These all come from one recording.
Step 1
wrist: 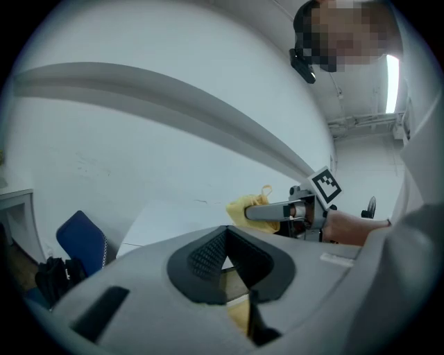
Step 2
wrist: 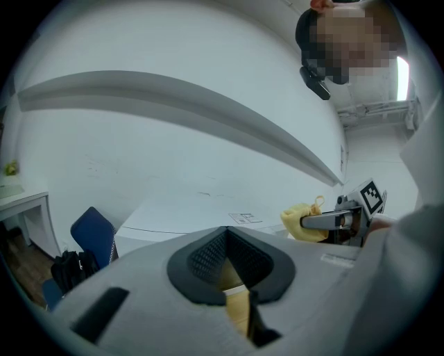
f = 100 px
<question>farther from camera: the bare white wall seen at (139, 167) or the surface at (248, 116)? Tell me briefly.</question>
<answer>The surface at (248, 116), I'd say.</answer>
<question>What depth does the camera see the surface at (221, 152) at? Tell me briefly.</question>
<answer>Around 637 mm.</answer>
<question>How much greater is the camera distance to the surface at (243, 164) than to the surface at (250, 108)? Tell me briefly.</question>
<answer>198 mm more distance.</answer>
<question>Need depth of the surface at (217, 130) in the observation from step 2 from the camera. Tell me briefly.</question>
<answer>617 mm or so.</answer>
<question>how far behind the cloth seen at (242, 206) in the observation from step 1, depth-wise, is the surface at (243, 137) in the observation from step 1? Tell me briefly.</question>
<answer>Close to 527 mm.</answer>
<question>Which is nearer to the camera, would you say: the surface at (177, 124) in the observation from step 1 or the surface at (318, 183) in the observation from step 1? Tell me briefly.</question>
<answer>The surface at (318, 183) in the observation from step 1 is closer.</answer>
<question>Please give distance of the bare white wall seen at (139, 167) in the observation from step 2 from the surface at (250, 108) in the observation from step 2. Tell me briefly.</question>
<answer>About 677 mm apart.</answer>
